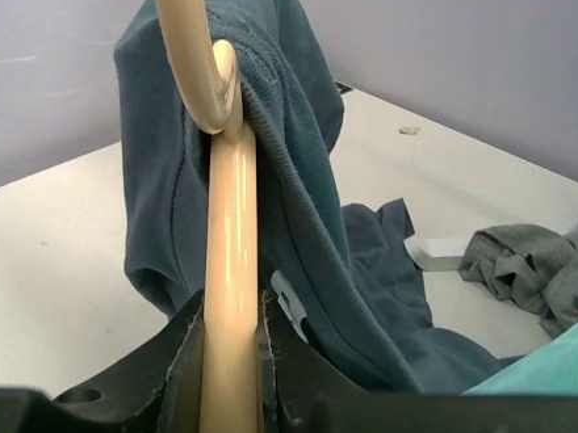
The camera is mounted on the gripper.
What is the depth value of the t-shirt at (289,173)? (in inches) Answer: 5.6 in
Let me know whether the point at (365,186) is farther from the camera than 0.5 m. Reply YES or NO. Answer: YES
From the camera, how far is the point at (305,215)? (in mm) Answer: 151 mm
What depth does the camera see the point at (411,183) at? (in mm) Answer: 672 mm
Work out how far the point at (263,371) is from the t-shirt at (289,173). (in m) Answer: 0.065 m
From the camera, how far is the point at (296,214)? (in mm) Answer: 151 mm
